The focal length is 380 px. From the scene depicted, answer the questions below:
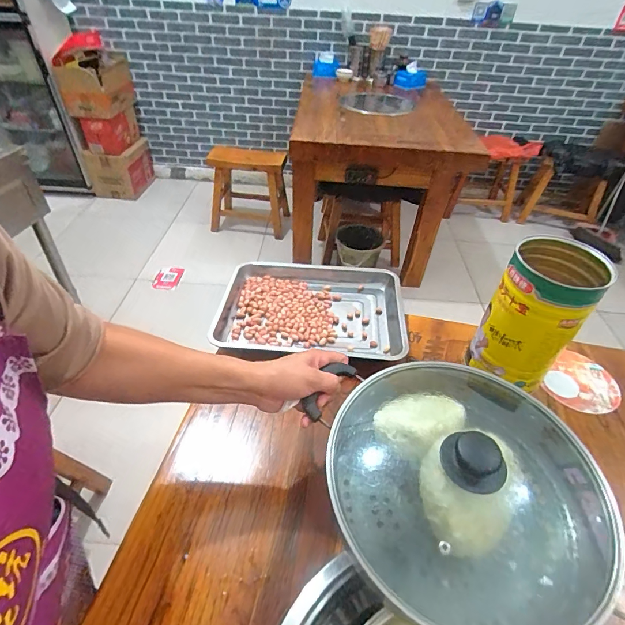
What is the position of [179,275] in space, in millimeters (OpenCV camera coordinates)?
(-732, -204, 2070)

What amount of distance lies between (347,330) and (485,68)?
2.466 m

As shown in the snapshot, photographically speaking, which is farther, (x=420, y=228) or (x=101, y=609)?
(x=420, y=228)

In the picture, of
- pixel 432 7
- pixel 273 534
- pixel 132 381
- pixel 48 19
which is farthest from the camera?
pixel 432 7

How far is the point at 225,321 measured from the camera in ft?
2.412

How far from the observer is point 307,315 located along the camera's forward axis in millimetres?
747

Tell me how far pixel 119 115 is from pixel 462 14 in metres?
2.004

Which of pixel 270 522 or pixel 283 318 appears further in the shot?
pixel 283 318

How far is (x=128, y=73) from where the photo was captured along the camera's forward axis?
221.9 cm

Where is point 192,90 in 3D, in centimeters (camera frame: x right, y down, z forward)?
(-74.9, -139.1, 236.4)

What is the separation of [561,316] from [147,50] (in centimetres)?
259.3

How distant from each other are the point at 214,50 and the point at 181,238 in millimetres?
1094

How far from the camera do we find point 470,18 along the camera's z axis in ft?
6.813

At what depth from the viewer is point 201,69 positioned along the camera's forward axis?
7.442ft

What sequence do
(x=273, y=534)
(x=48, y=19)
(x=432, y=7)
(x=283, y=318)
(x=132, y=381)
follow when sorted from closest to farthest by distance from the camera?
(x=132, y=381) < (x=273, y=534) < (x=283, y=318) < (x=48, y=19) < (x=432, y=7)

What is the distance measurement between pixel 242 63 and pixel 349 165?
45.48 inches

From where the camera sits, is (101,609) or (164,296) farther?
(164,296)

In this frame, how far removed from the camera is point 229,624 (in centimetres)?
39.7

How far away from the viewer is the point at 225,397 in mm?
425

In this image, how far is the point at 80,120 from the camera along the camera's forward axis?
7.159 feet

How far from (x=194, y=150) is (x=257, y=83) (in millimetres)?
658

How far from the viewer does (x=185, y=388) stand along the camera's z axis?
0.411m

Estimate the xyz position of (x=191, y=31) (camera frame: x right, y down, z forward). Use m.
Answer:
(-0.675, -1.569, 2.112)
